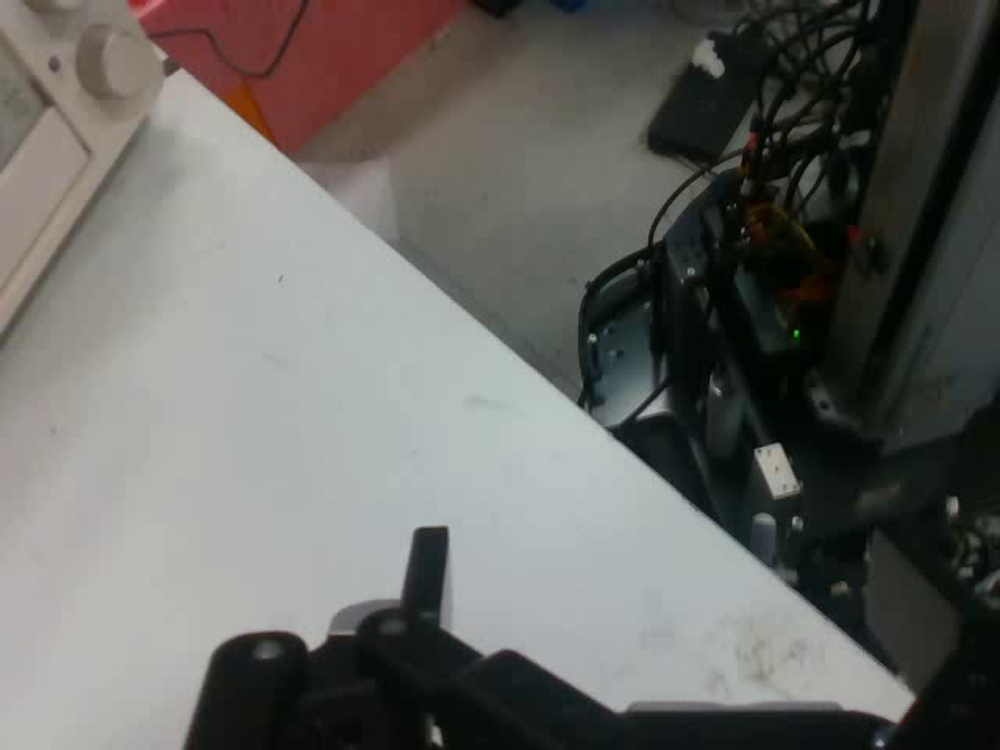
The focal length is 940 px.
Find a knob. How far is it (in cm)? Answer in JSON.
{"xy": [116, 61], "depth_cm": 53.5}
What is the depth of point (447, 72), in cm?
129.5
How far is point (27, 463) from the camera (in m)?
0.50
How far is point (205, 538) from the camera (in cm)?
46.5
